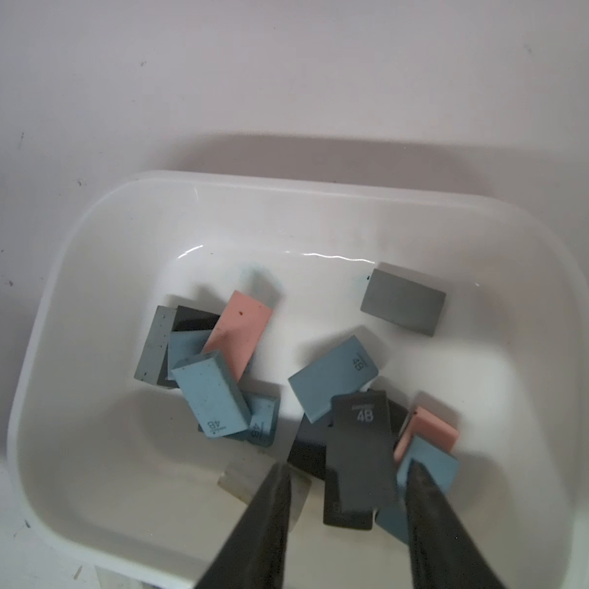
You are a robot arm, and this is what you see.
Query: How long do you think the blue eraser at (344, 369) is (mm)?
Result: about 44 mm
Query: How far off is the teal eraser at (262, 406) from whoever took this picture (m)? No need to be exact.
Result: about 0.19 m
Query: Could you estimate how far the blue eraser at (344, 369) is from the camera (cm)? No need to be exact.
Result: about 18 cm
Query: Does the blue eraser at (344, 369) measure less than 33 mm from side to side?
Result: yes
